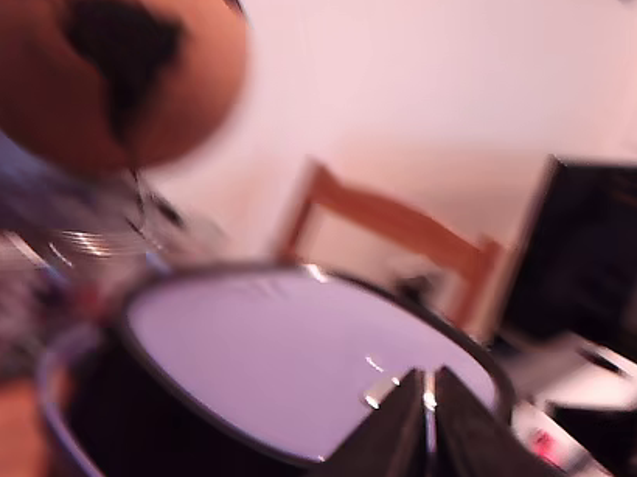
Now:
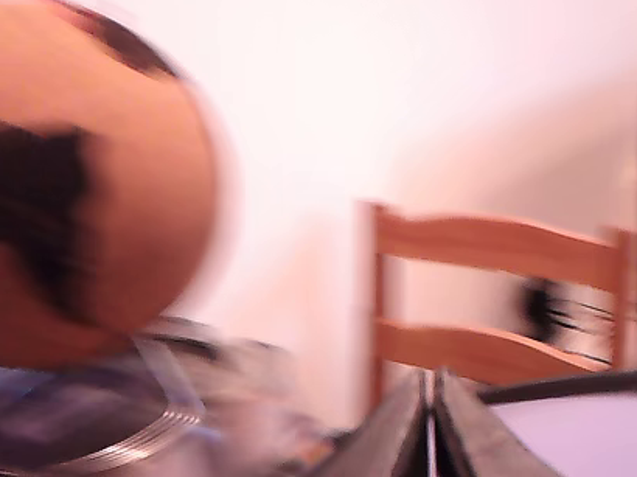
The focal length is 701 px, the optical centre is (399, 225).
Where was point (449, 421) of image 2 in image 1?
on the gripper
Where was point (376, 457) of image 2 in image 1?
on the gripper
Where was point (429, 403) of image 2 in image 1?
on the gripper
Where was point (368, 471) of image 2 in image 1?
on the gripper
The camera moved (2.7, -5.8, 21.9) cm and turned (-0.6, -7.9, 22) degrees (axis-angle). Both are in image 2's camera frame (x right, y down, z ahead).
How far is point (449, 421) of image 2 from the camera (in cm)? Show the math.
In image 1: it moves with the camera, so can't triangulate
Depth by eye ≈ 10.7 cm
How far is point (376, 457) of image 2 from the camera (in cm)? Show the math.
In image 1: it moves with the camera, so can't triangulate
Depth by eye ≈ 9.6 cm
